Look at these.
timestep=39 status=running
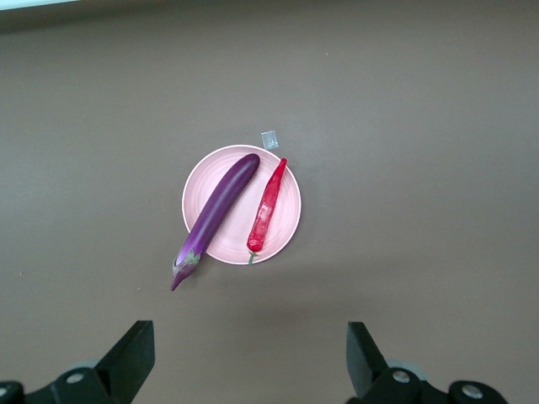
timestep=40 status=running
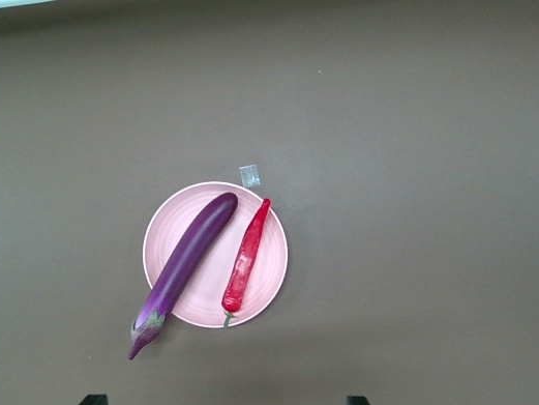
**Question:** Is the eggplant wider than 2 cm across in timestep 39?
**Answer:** yes

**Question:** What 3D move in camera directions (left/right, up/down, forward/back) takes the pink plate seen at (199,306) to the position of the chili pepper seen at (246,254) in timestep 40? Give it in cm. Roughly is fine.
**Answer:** 7 to the right, 7 up, 2 back

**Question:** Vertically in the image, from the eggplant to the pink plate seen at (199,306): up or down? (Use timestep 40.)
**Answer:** down

